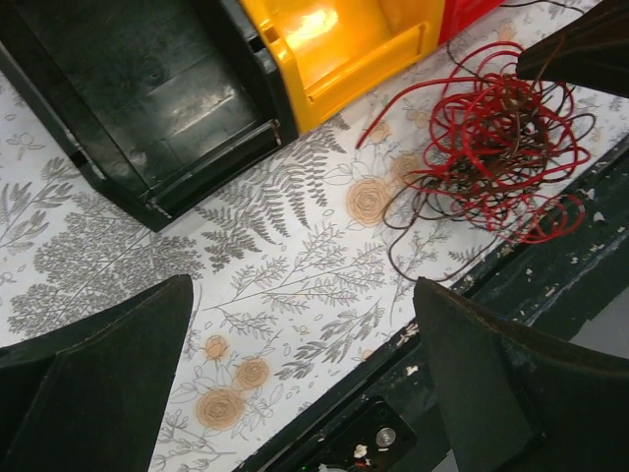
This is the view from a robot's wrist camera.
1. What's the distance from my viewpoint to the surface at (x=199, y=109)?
~27.6 centimetres.
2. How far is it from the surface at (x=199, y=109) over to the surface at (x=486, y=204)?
~24.4 centimetres.
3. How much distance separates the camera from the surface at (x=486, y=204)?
~32.6 centimetres.
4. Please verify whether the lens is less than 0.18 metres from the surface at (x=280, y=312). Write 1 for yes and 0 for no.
0
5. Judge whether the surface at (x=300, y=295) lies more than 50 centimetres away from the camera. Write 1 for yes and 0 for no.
0
